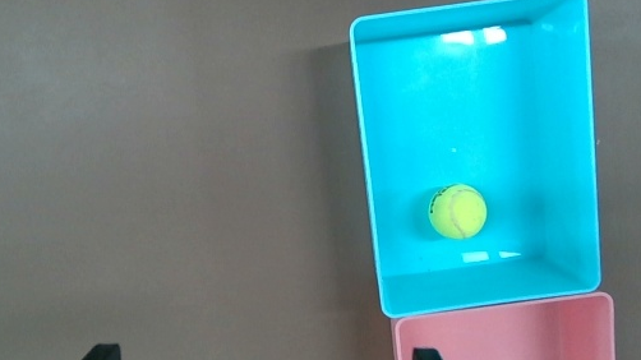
i wonder if the tennis ball is wider than 8.2 centimetres
(1) No
(2) Yes

1

Estimate depth: the blue bin.
(1) 227.8 centimetres
(2) 94.2 centimetres
(3) 146.5 centimetres
(4) 60.6 centimetres

4

